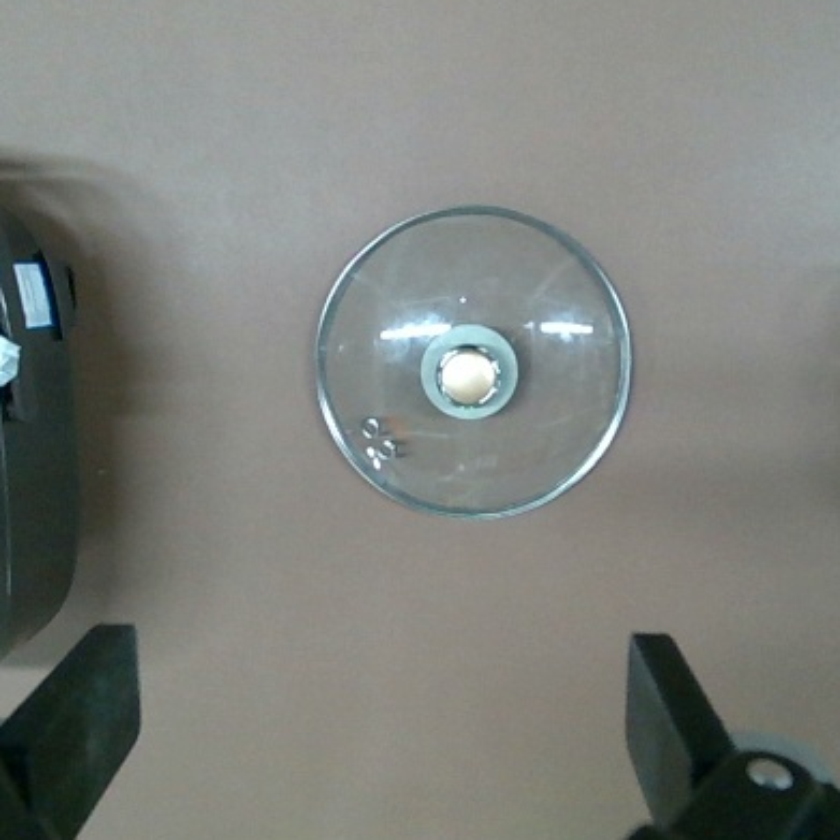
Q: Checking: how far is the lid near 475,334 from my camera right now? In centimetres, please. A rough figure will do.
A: Depth: 59 cm.
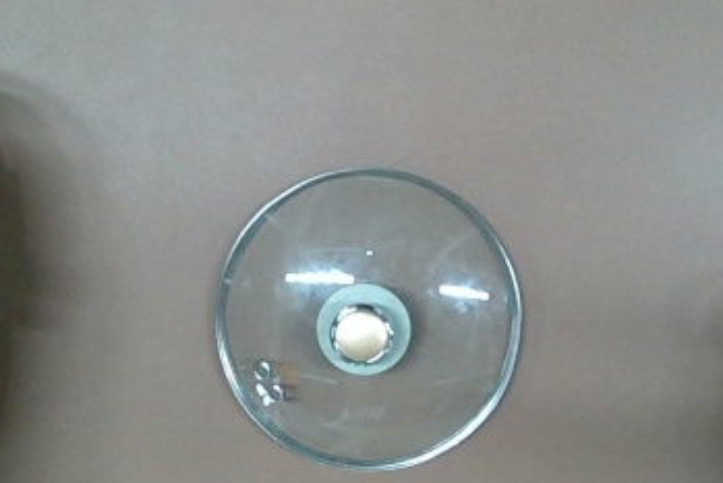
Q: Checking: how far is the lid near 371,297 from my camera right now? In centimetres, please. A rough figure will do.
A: Depth: 59 cm.
